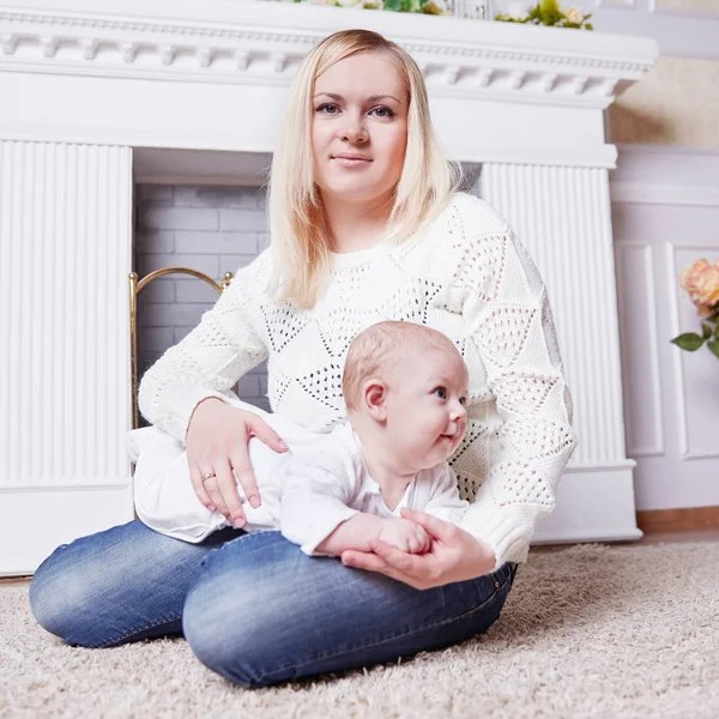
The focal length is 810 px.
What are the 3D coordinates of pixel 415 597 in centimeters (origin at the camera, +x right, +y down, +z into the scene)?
(6, 27, 94)

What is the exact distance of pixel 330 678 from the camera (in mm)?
922

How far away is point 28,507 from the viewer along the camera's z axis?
2.09 meters

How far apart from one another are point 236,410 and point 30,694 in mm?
413

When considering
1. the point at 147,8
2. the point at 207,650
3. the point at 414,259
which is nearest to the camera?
the point at 207,650

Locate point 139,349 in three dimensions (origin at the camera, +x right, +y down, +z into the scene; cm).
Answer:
(-67, -3, 247)

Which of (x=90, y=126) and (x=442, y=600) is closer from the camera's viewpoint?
(x=442, y=600)

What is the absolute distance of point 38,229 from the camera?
2182 mm

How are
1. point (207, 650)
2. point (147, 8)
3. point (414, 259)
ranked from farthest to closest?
point (147, 8)
point (414, 259)
point (207, 650)

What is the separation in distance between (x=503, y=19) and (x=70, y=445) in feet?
5.82

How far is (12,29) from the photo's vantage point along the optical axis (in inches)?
84.0

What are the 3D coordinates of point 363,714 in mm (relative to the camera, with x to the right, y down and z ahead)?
(4, 343, 784)

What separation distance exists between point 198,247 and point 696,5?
1983mm

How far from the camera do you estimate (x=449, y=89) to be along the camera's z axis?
7.92 feet

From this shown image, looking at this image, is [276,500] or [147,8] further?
[147,8]

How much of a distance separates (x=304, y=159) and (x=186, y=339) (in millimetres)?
351

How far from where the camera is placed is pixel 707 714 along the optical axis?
771 millimetres

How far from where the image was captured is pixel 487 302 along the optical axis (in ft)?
3.55

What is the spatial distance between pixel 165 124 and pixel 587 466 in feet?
5.12

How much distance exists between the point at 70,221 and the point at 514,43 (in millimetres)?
1370

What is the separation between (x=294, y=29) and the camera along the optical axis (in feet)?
7.36

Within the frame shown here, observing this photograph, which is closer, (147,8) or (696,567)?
(696,567)

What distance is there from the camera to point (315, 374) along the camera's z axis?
1.16 m
